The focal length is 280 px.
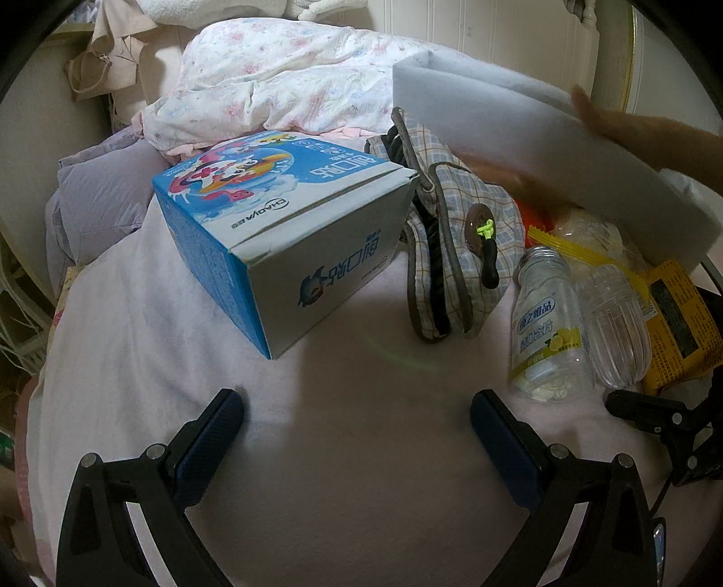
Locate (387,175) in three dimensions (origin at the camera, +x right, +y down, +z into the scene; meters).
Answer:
(0.012, -0.055, 0.100)

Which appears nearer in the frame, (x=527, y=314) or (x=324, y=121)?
(x=527, y=314)

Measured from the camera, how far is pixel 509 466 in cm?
6.8

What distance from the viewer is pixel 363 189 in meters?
0.092

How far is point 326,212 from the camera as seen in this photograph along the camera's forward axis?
82mm

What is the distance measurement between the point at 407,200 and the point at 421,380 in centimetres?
7.6

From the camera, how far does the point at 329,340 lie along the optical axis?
12.3 cm

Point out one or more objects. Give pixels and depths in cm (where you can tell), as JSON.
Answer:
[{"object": "tablet bottle", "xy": [547, 325], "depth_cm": 9.6}, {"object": "bed", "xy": [180, 361], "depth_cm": 11.4}, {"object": "plaid pouch", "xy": [447, 235], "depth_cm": 10.5}, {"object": "clear ribbed bottle", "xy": [614, 329]}, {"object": "blue box", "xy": [280, 239], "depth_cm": 7.3}]

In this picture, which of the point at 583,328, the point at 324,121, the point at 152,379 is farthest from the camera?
the point at 324,121

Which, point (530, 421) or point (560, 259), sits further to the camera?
point (560, 259)

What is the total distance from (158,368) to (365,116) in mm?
324

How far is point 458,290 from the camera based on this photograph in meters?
0.102

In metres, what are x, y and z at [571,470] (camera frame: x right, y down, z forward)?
(0.058, 0.043, 0.049)

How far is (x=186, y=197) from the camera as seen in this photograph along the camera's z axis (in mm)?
86

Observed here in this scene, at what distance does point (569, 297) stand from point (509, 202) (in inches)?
2.57

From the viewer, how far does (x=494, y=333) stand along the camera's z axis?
124 millimetres

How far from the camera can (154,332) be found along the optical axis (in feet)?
0.404

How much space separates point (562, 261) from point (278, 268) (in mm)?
139
